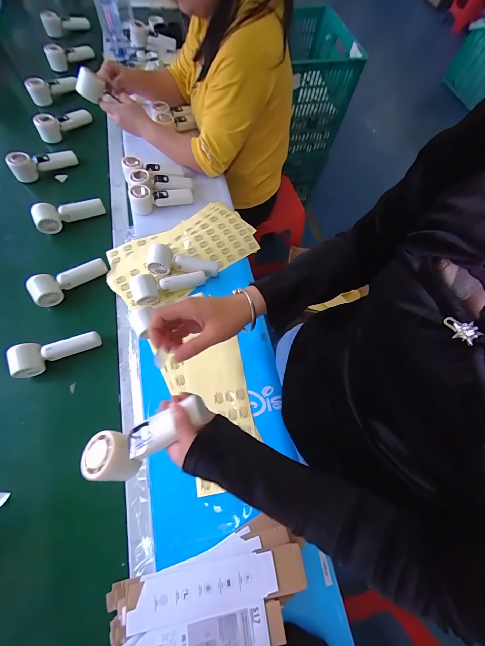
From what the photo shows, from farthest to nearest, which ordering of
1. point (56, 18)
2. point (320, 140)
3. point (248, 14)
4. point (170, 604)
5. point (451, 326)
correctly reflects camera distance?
point (320, 140) → point (56, 18) → point (248, 14) → point (170, 604) → point (451, 326)

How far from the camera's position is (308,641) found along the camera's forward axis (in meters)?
0.405

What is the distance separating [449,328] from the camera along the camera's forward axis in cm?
17.9

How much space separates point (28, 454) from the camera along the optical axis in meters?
0.510

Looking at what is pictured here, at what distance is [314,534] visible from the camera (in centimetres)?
27.4

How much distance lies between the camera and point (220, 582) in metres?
0.416

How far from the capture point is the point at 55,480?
50.1cm

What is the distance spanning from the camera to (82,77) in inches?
26.67

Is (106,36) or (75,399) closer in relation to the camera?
(75,399)

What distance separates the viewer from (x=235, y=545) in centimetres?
44.5

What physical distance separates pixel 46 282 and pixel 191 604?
0.660 m

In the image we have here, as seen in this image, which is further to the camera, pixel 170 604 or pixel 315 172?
pixel 315 172

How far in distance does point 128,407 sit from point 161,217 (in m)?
0.517

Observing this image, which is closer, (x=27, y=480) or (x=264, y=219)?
(x=27, y=480)

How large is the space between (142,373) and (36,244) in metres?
0.471

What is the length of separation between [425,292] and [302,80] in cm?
143.9

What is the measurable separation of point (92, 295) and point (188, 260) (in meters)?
0.244

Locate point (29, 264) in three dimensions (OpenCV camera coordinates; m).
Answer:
(-0.560, -0.154, 0.708)

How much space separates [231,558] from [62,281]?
2.134 ft

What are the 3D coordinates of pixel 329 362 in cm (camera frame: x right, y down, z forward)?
(15.1, 6.9, 46.7)

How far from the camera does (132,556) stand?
1.516 ft

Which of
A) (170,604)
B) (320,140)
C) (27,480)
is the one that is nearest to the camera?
(170,604)

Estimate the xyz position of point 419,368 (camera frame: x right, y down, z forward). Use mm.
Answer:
(134, 34, 203)
